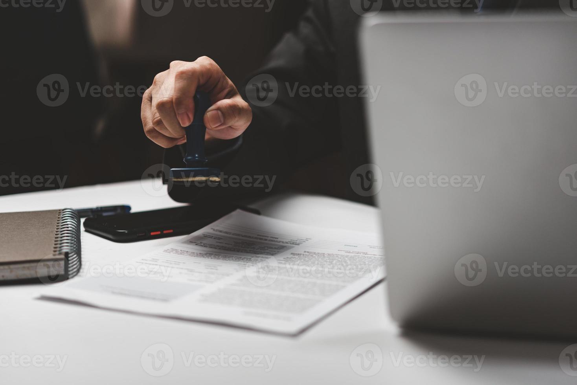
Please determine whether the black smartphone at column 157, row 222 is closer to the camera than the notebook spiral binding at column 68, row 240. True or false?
false
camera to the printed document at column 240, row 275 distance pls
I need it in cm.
approximately 58.6 cm
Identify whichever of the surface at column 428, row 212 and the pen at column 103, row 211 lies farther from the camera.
the pen at column 103, row 211
